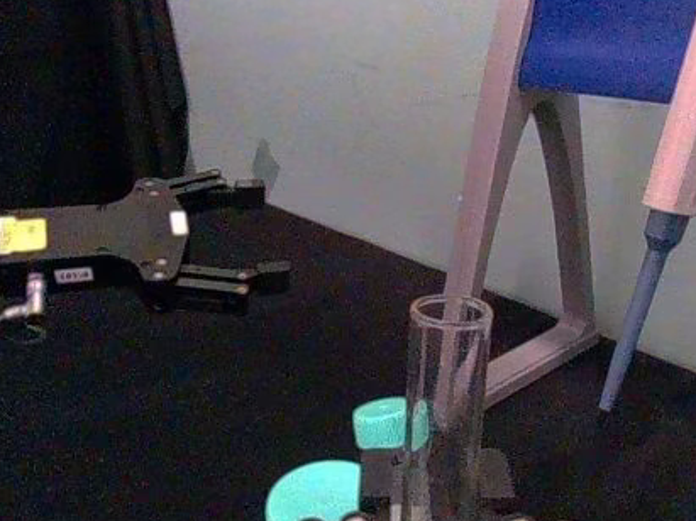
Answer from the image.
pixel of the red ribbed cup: No red ribbed cup in this image
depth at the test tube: 5 inches
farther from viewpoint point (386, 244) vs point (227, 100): Point (227, 100)
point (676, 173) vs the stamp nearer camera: Not in view
